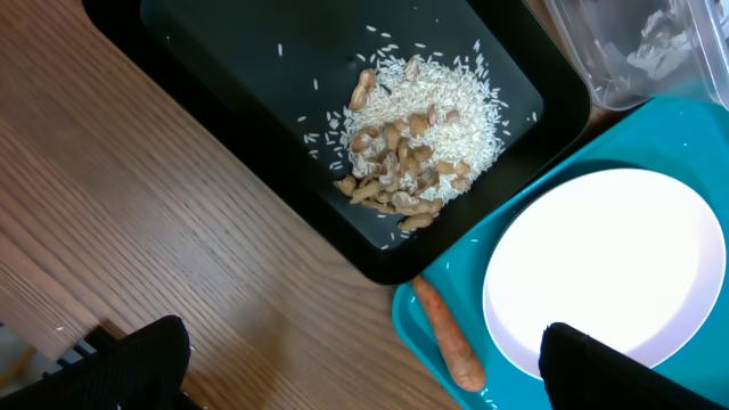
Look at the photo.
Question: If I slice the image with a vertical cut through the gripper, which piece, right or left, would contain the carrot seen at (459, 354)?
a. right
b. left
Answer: a.

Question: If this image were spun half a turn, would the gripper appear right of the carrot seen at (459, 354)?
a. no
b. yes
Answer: b.

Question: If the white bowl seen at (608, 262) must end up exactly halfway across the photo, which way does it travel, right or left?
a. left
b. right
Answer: a.

